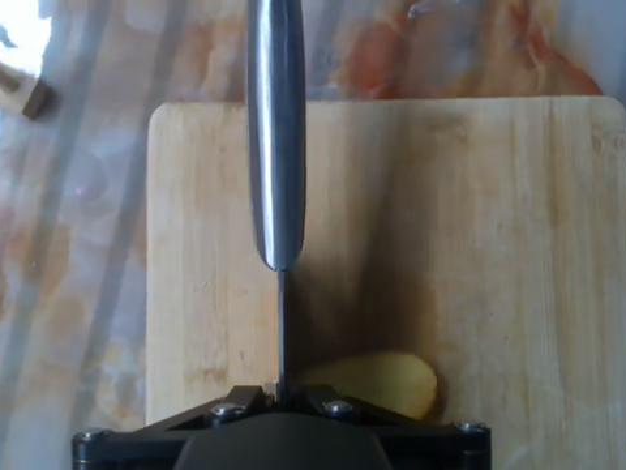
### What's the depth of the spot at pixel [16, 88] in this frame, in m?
0.282 m

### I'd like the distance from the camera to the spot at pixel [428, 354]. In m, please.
0.282 m

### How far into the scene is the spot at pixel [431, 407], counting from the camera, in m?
0.278 m

